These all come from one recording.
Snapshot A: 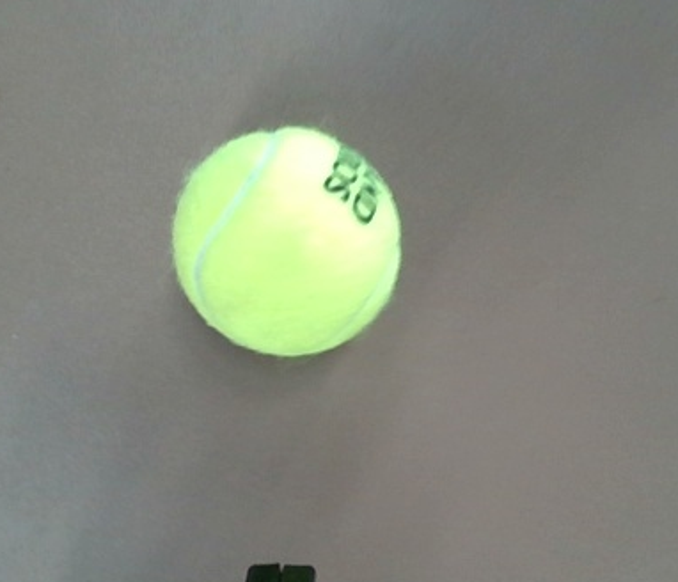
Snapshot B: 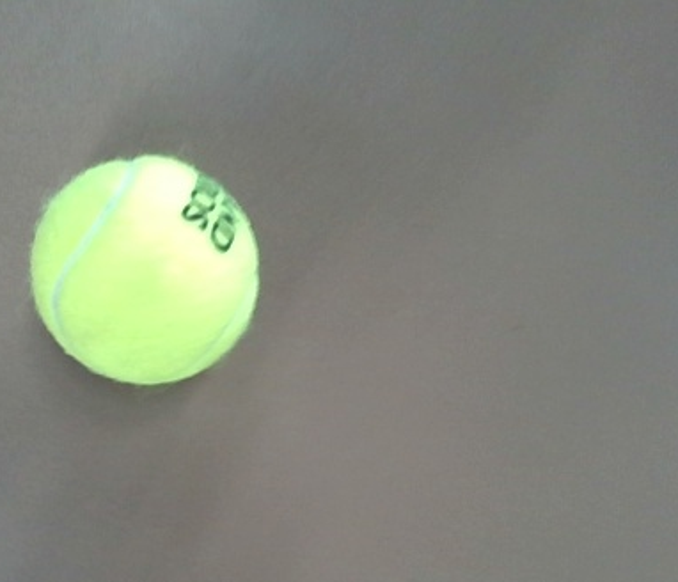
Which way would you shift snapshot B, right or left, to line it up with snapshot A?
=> right
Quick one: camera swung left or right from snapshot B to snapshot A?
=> left
